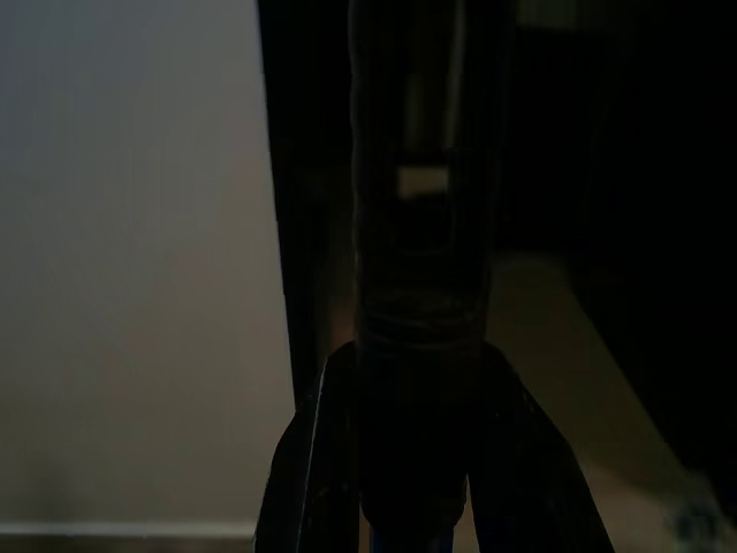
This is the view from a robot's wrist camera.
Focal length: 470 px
the spot at [92, 190] depth from viewpoint - 456 mm
camera depth of the spot at [268, 154] - 436 mm
the spot at [247, 262] depth (from camera) - 495 mm
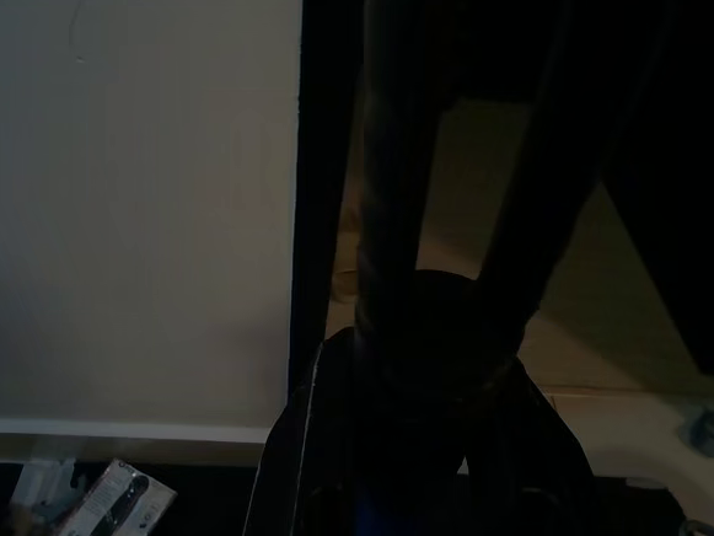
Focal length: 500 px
the spot at [309, 412] depth from viewpoint - 72 mm
camera depth of the spot at [150, 189] - 324 mm
the spot at [339, 379] depth (from camera) - 78 mm
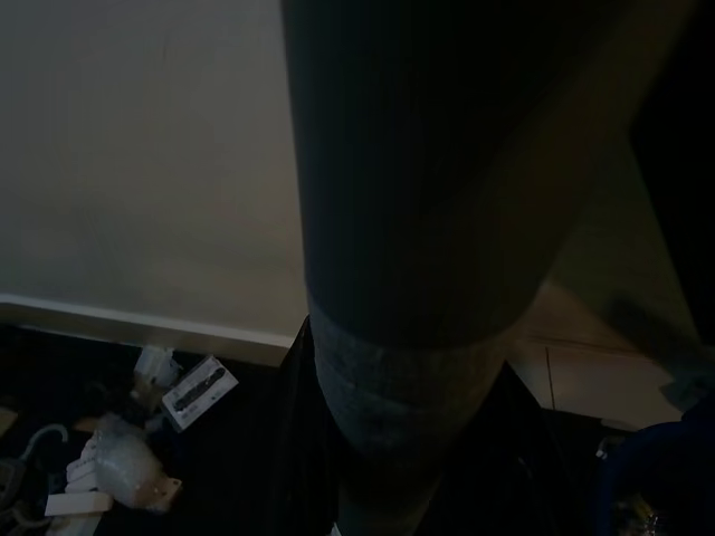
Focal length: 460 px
the spot at [459, 254] depth from viewpoint - 51 mm
camera depth of the spot at [568, 364] - 852 mm
the spot at [149, 427] depth (from camera) - 734 mm
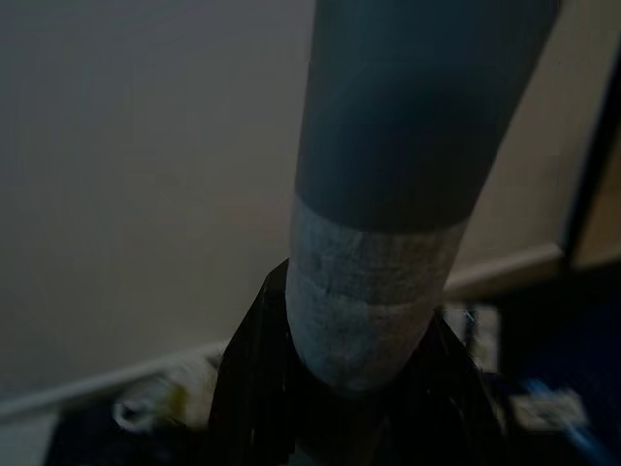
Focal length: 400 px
the spot at [256, 361] depth from viewpoint - 64 mm
camera depth of the spot at [194, 385] - 732 mm
the spot at [571, 401] depth (from camera) - 628 mm
